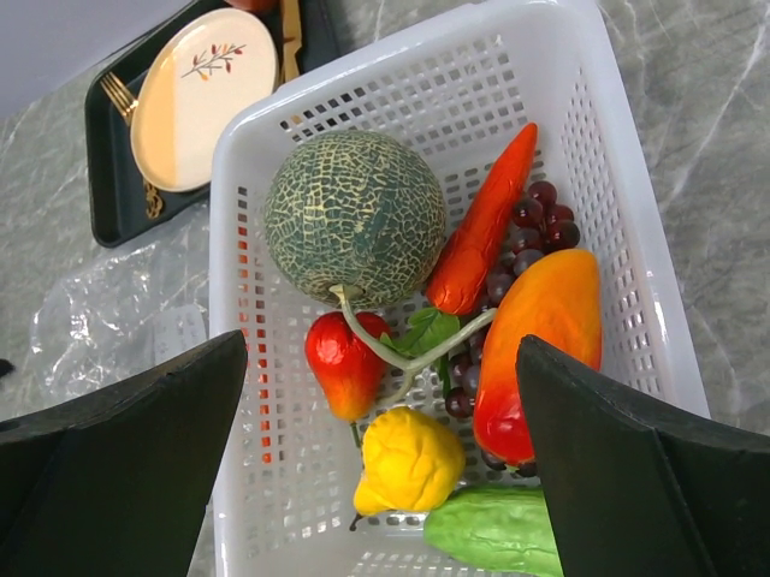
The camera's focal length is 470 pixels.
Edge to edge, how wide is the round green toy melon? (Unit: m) 0.11 m
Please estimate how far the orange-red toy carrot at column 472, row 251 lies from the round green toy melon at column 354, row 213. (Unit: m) 0.09 m
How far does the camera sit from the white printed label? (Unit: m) 0.47 m
